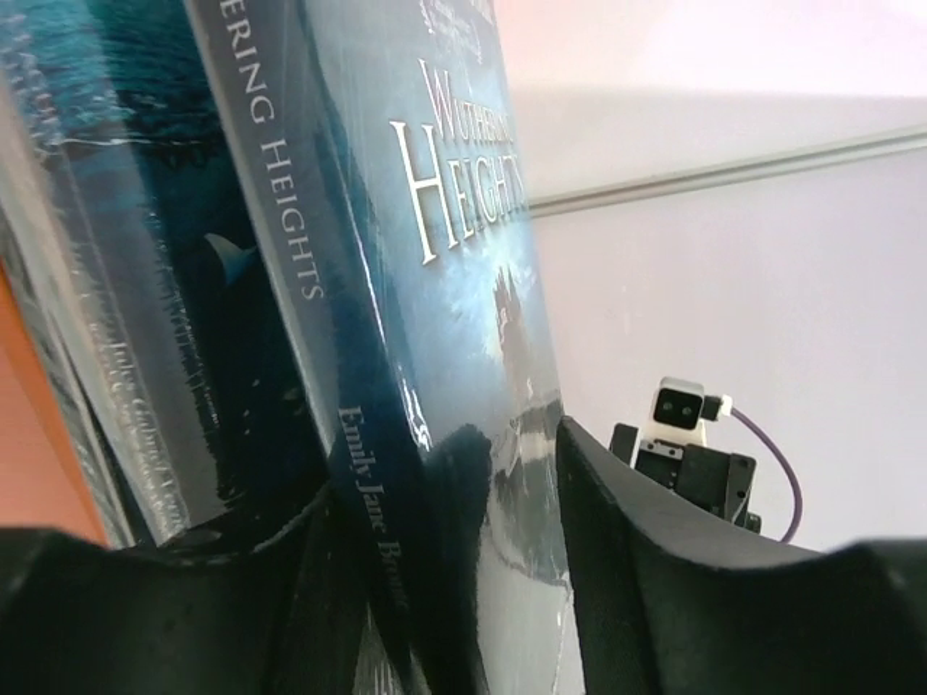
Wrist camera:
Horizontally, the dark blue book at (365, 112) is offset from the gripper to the left.
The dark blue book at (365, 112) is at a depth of 9.2 cm.
